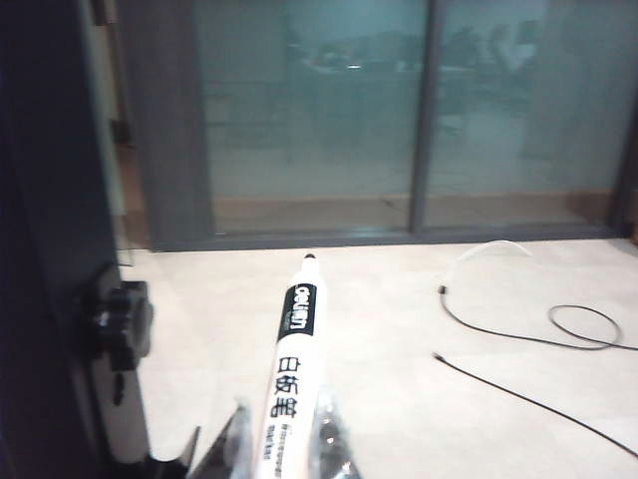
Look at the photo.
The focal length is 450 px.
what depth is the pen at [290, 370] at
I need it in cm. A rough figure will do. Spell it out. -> twelve centimetres
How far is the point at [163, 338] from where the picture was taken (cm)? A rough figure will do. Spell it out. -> one hundred fifty-two centimetres
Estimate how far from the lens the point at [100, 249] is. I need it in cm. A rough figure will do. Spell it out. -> twelve centimetres
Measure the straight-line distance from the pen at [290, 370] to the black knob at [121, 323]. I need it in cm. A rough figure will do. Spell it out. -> four centimetres
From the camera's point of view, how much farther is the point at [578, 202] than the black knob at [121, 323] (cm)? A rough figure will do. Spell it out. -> two hundred twenty-two centimetres
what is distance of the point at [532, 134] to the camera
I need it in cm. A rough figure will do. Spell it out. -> two hundred fourteen centimetres
